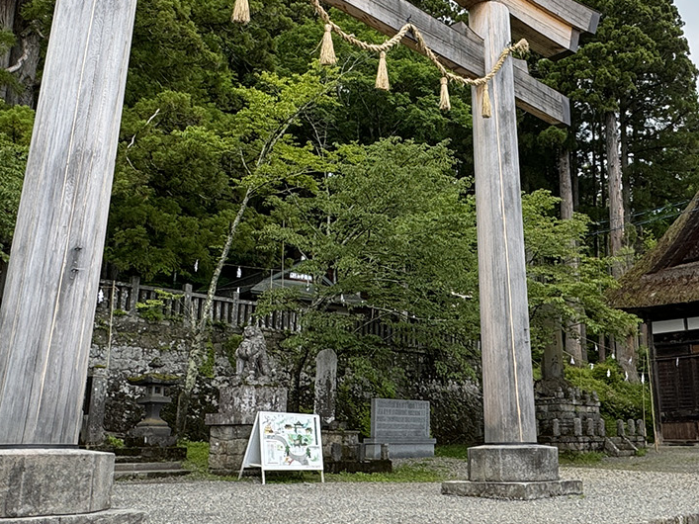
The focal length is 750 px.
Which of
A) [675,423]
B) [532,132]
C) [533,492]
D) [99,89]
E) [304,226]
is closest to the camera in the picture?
[99,89]

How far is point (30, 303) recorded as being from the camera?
4411 mm

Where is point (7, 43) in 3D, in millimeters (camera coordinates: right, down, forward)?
(-4858, -3225, 11599)

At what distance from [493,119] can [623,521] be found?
393cm

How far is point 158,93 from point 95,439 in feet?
20.9

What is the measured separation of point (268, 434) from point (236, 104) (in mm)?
8829

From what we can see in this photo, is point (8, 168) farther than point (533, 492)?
Yes

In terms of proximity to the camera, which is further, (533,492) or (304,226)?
(304,226)

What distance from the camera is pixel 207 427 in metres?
12.1

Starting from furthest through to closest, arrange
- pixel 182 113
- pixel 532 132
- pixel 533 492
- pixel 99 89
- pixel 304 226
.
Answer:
pixel 532 132, pixel 182 113, pixel 304 226, pixel 533 492, pixel 99 89

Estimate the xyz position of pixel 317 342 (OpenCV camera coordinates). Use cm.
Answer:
(-36, 112, 1096)

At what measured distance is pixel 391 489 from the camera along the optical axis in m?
7.80

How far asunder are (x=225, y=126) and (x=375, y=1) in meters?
6.56

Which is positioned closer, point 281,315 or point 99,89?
point 99,89

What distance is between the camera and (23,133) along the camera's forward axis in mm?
11061

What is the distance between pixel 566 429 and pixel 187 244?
25.1 ft

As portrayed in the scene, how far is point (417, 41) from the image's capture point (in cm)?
693

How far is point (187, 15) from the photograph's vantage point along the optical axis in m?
13.2

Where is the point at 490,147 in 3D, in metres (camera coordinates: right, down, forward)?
(1.44, -1.14, 7.26)

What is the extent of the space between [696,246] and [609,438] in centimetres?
605

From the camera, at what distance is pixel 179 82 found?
46.8 ft

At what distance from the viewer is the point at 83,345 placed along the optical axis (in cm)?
456

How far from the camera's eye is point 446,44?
23.5 ft
